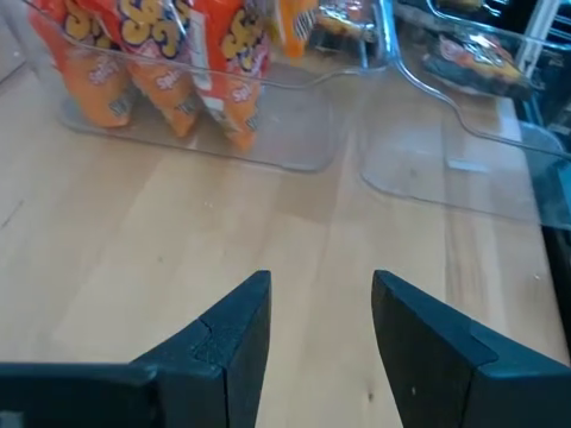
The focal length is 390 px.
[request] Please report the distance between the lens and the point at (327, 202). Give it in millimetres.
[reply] about 312 millimetres
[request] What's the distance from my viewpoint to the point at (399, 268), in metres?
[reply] about 0.289 metres
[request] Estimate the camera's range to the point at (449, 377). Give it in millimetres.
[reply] about 64 millimetres
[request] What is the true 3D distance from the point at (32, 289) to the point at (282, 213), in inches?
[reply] about 6.7 inches
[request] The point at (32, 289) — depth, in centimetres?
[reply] about 22.6 centimetres
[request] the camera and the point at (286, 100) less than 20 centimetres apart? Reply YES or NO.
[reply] NO
